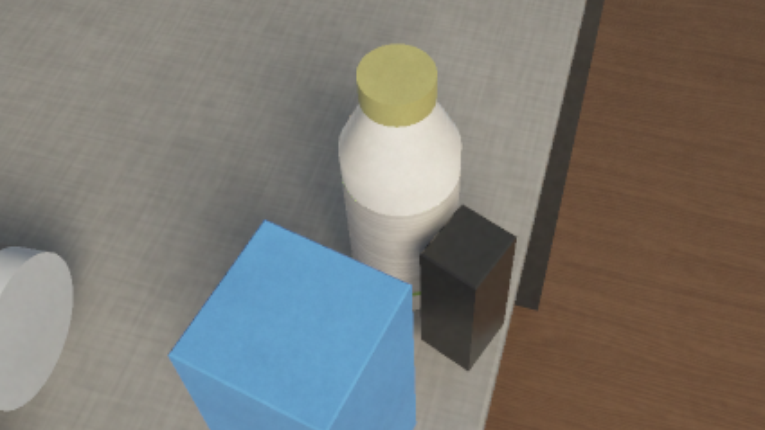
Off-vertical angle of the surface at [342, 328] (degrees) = 90 degrees
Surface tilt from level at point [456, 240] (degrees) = 0 degrees
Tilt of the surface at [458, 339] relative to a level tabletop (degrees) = 90 degrees
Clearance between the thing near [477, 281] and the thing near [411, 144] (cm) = 0.5 centimetres
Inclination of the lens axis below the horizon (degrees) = 58 degrees
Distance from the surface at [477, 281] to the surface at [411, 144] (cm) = 6.0 centimetres
